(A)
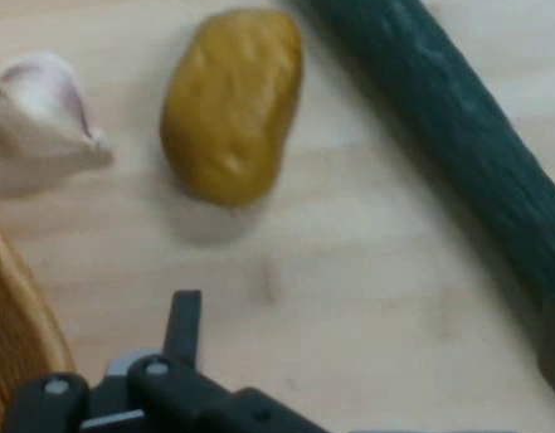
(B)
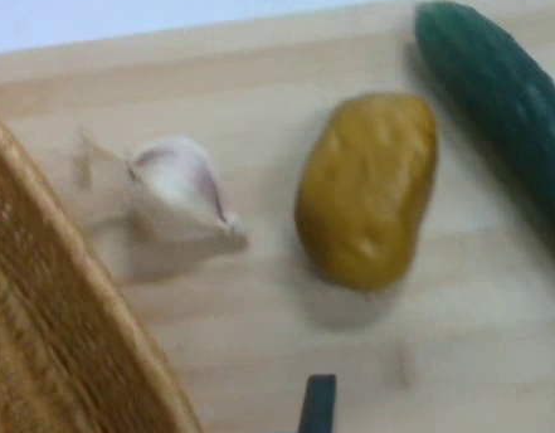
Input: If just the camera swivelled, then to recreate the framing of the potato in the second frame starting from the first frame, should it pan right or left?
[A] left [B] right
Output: [A] left
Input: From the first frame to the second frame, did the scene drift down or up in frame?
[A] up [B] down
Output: [B] down
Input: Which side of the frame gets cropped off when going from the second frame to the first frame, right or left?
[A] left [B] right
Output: [A] left
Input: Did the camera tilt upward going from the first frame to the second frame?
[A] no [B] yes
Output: [B] yes
